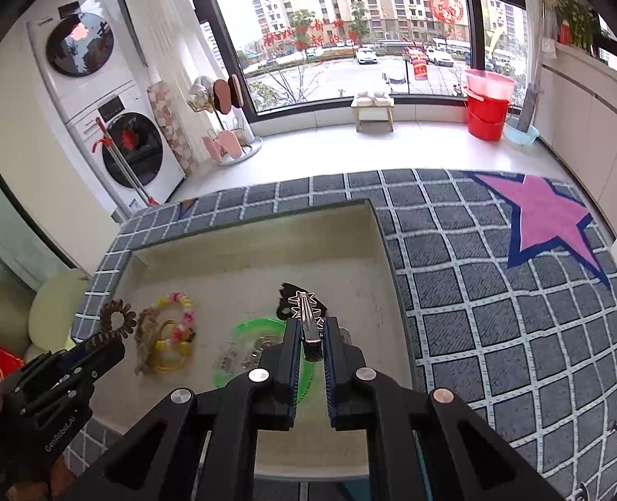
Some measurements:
What's the distance from my viewpoint to the surface at (423, 242)? No need to be exact. Answer: ~22 cm
Can you tell how far the surface at (315, 156) is from the camera? No need to be exact. Answer: ~145 cm
How far is the surface at (177, 348) to the surface at (423, 242)? No need to be exact. Answer: ~24 cm
Measure the straight-line distance from the surface at (500, 274) to the surface at (315, 156). No need to be exact. Answer: ~141 cm
Tell me whether the surface at (177, 348) is closer to the camera than the surface at (256, 121). (yes/no) Answer: Yes
Tell me the distance from the viewpoint to the surface at (303, 134). No need to be exact. Answer: ~170 cm
Work out how far the surface at (260, 48) is from the camera's viewpoint. No need to be exact. Answer: ~135 cm
